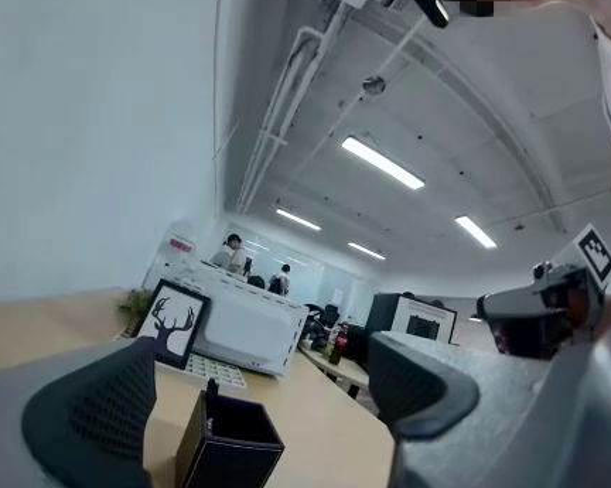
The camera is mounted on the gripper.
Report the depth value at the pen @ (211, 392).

0.212 m

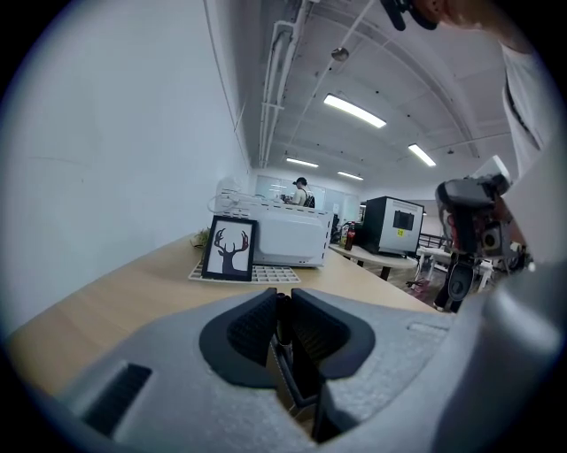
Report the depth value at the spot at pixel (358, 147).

4.038 m

